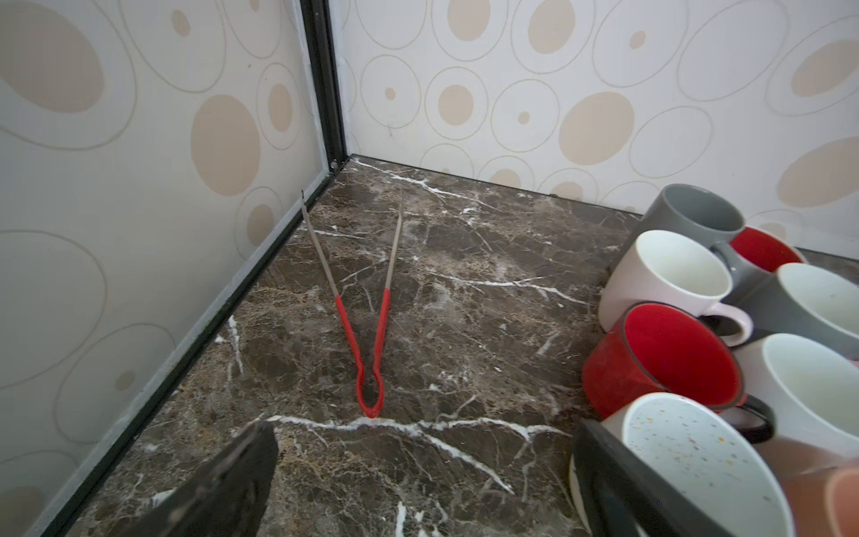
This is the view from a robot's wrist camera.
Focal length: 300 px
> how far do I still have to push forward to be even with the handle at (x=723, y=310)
Looks like 15.8 cm.
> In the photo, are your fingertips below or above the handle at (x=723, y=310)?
In the photo, the fingertips are below the handle at (x=723, y=310).
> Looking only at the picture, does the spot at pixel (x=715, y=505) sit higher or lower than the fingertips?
In the picture, the spot at pixel (x=715, y=505) appears lower than the fingertips.
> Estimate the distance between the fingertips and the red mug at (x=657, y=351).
Close to 29.8 cm.
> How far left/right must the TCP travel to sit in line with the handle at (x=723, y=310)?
Something like 26.7 cm to the right.
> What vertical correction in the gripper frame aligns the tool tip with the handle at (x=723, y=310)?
The up/down move of the end effector in its own frame that lines it up with the handle at (x=723, y=310) is 6.2 cm down.
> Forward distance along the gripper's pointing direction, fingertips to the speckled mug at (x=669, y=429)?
The speckled mug at (x=669, y=429) is 8.4 cm ahead.
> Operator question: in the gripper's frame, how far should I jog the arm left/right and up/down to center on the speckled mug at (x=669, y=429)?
Shift 18.1 cm to the right and 11.0 cm down.
